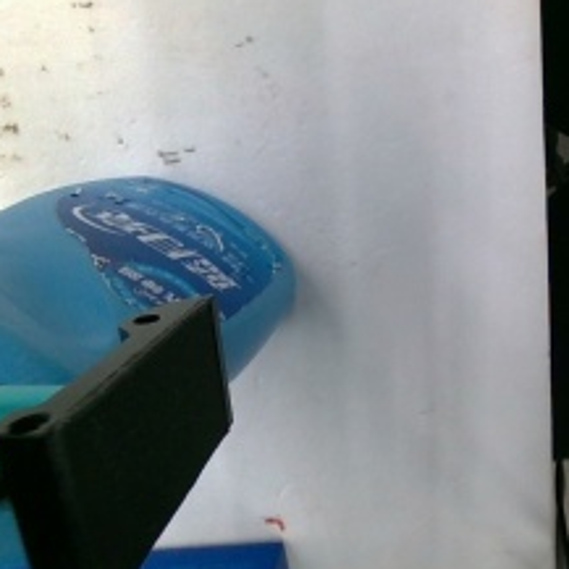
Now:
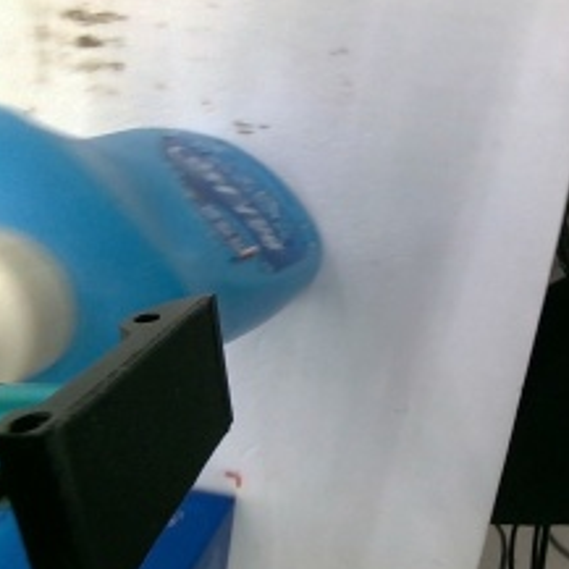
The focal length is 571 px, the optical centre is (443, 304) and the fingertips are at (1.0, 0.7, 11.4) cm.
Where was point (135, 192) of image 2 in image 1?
[13, 283]
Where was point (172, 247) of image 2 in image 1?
[72, 337]
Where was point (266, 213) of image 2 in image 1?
[209, 249]
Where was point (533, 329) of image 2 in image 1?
[545, 286]
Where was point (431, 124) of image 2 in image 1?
[371, 94]
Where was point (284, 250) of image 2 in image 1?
[240, 284]
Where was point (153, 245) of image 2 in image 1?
[35, 351]
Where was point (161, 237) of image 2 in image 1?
[50, 331]
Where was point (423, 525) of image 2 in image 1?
[485, 518]
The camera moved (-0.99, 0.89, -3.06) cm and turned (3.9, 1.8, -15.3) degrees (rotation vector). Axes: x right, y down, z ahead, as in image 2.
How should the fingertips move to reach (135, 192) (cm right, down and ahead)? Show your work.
Same point in image 1: (13, 283)
Lens distortion: small
Without the rotation = (13, 283) rotated by (-3.9, -1.8, 15.3) degrees = (4, 204)
Disparity in x = 4 - 135 = -131 px
Pixels from centre = 4 - 443 = -439 px
Depth = (focal length × move right - pixels from centre × move ahead) / disparity = (571 × (-0.99) - (-439) × (-3.06)) / (-131) = (-565.29 - 1343.34) / (-131) = -1908.63 / (-131) = 14.6 cm
Right of the camera = (x - centre x) × depth / focal length = (135 - 443) × 14.6 / 571 = -7.9 cm
Down from the camera = (y - centre y) × depth / focal length = (192 - 304) × 14.6 / 571 = -2.9 cm
From the fingertips = (right, down, depth) - fingertips = (-7.9, -2.9, 14.6) - (1.0, 0.7, 11.4) = (-8.9, -3.6, 3.2) cm
Between the fingers? no
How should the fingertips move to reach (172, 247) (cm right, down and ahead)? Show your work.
Same point in image 1: (72, 337)
Lens distortion: small
Without the rotation = (72, 337) rotated by (-3.9, -1.8, 15.3) degrees = (45, 273)
Disparity in x = 45 - 172 = -127 px
Pixels from centre = 45 - 443 = -398 px
Depth = (focal length × move right - pixels from centre × move ahead) / disparity = (571 × (-0.99) - (-398) × (-3.06)) / (-127) = (-565.29 - 1217.88) / (-127) = -1783.17 / (-127) = 14.0 cm
Right of the camera = (x - centre x) × depth / focal length = (172 - 443) × 14.0 / 571 = -6.6 cm
Down from the camera = (y - centre y) × depth / focal length = (247 - 304) × 14.0 / 571 = -1.4 cm
From the fingertips = (right, down, depth) - fingertips = (-6.6, -1.4, 14.0) - (1.0, 0.7, 11.4) = (-7.6, -2.1, 2.6) cm
Between the fingers? no
